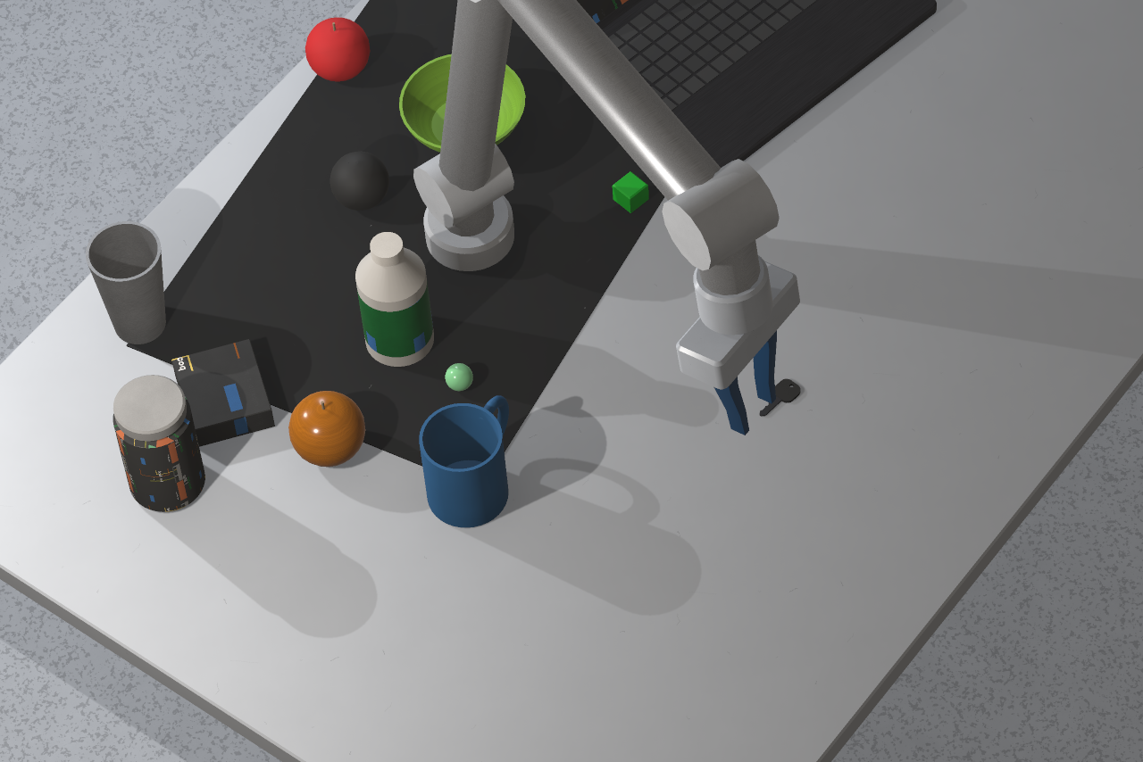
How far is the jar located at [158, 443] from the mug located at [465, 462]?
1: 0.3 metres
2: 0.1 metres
1
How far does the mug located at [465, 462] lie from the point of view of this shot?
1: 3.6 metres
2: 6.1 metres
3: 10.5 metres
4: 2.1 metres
1
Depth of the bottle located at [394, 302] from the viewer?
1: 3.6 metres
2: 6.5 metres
1
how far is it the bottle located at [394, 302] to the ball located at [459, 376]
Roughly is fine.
0.1 metres
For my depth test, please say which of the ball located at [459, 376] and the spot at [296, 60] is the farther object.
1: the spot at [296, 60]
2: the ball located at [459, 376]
1
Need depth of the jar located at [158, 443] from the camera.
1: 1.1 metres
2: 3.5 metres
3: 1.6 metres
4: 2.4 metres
2
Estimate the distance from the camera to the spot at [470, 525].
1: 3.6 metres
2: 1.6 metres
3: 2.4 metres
1
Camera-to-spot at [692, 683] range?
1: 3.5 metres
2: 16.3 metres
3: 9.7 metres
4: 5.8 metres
1
